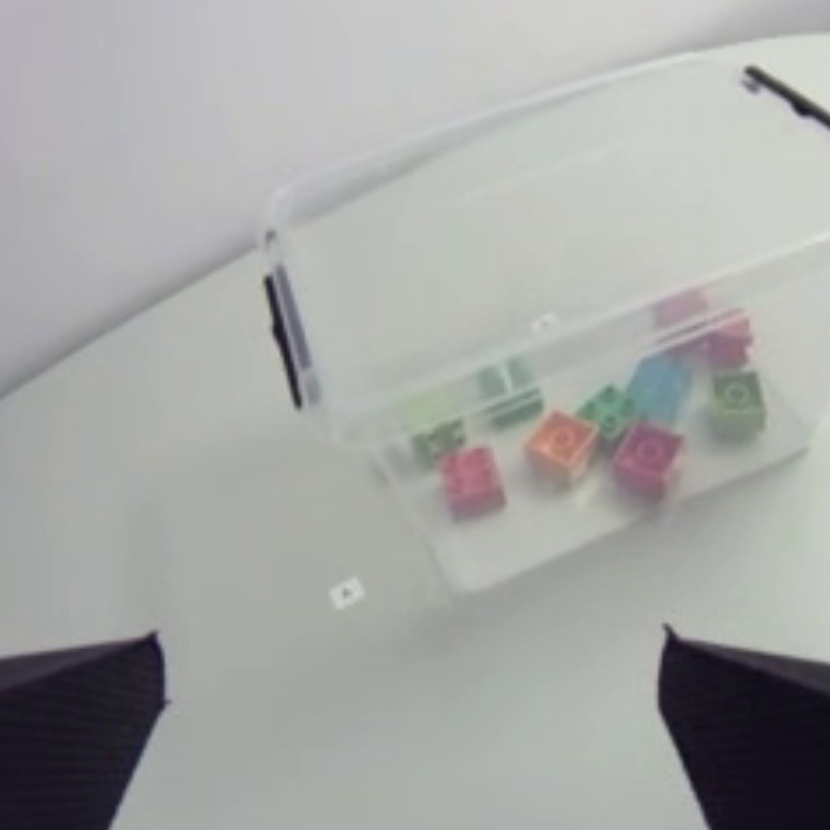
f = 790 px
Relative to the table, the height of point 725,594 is 0.0 inches.
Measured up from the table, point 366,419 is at 6.8 inches.
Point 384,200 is 6.0 inches above the table.
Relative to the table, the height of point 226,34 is 7.6 inches.
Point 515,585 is 0.0 inches above the table.
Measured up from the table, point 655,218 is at 3.5 inches.
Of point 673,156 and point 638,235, point 673,156 is higher.
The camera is 14.6 inches above the table.
